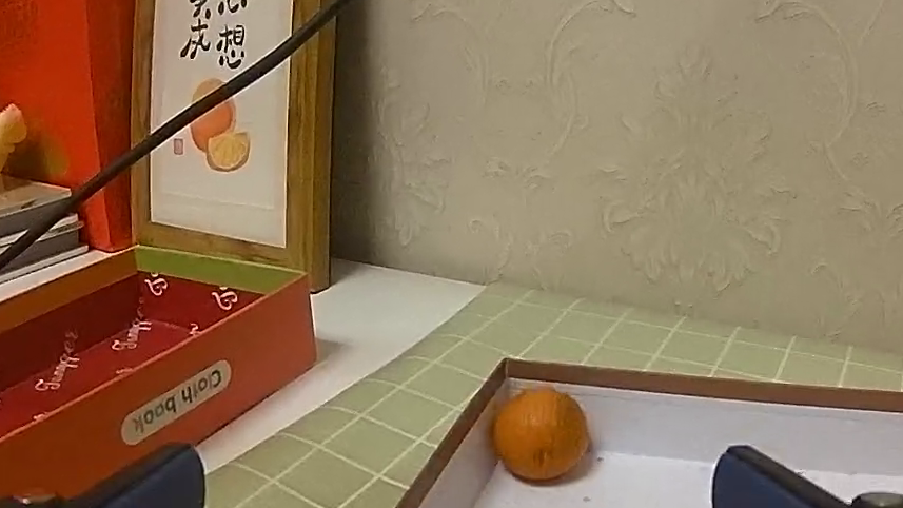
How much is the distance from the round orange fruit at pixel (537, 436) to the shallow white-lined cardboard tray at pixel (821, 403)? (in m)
0.135 metres
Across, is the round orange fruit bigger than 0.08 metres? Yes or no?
No
